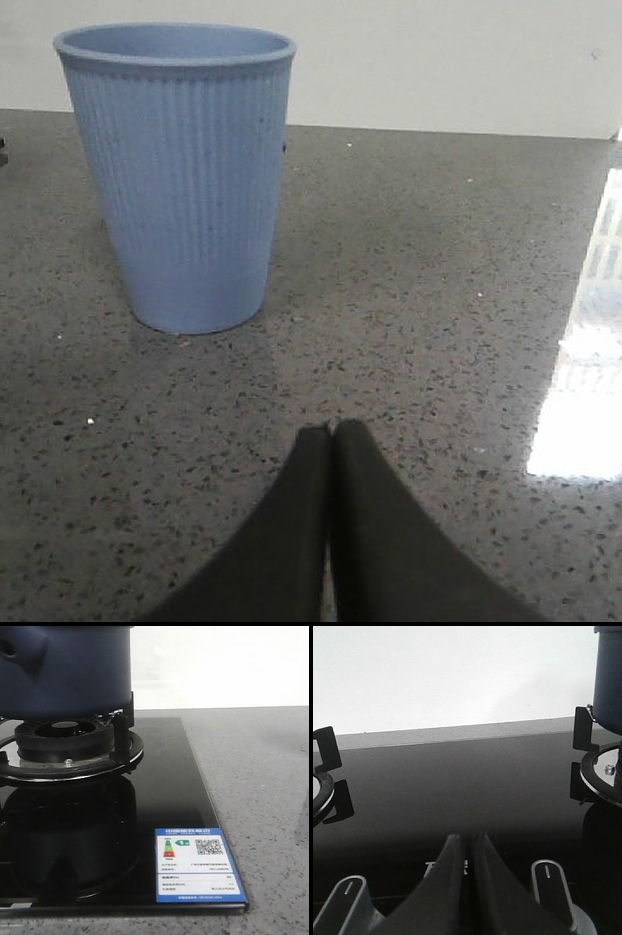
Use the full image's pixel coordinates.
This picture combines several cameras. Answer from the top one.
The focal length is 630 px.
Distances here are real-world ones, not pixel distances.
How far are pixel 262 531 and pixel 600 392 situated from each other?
191mm

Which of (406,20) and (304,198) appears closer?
(304,198)

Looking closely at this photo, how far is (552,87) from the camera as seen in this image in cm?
50.2

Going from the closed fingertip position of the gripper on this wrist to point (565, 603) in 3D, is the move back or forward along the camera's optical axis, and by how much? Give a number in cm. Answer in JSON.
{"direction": "forward", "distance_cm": 4.2}

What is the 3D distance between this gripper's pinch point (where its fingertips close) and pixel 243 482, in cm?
8.2

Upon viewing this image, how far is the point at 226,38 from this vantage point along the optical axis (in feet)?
0.854

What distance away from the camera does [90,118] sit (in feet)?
0.701

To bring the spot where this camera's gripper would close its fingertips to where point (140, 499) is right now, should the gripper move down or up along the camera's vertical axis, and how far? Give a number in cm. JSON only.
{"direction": "down", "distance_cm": 2.4}

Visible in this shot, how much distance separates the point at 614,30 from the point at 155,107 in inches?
16.62

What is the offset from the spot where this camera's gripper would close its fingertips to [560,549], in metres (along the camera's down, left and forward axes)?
(0.036, -0.063, 0.057)

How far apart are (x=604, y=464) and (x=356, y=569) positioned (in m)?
0.157

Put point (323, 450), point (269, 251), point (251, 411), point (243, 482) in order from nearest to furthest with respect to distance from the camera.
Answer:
1. point (323, 450)
2. point (243, 482)
3. point (251, 411)
4. point (269, 251)

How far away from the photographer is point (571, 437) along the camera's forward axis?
0.697 feet

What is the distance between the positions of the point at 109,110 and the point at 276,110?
55 mm

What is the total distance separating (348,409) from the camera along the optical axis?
0.727ft

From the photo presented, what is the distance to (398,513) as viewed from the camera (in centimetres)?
8.3

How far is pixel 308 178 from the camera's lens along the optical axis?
42.4 centimetres

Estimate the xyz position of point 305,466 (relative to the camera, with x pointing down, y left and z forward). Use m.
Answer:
(0.023, 0.001, 0.096)

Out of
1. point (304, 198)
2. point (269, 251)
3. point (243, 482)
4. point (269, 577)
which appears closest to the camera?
point (269, 577)

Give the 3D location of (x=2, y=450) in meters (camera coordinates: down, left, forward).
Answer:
(0.043, 0.095, 0.202)

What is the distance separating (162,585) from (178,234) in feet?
0.382

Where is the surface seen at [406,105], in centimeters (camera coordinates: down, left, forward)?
(-16.9, -7.8, 51.6)

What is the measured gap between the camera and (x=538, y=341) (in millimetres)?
262

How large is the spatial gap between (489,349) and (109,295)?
0.540 ft

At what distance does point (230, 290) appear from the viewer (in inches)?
9.86

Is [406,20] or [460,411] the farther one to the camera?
[406,20]

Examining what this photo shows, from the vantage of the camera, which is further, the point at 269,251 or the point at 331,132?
the point at 331,132
